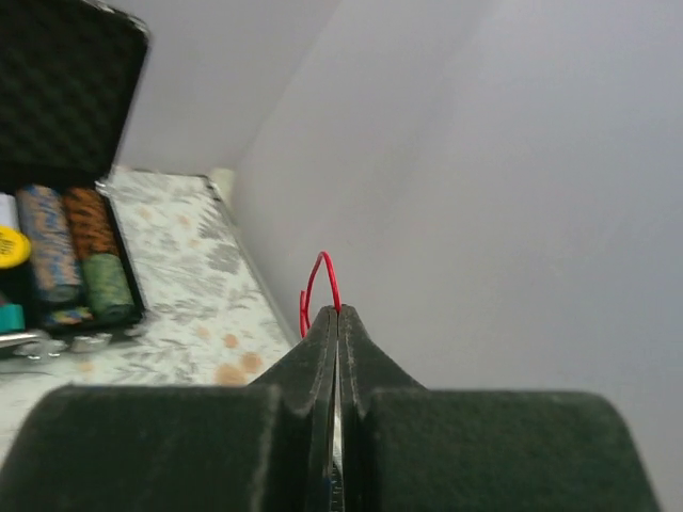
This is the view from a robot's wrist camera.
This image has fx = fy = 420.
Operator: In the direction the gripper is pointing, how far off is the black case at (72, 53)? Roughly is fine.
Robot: Around 347 millimetres.
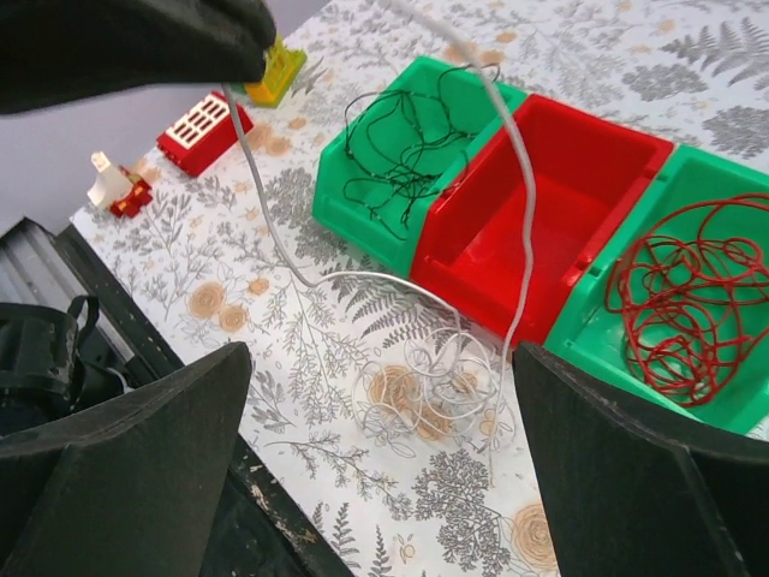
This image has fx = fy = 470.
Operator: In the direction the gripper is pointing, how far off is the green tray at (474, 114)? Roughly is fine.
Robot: Around 326 millimetres.
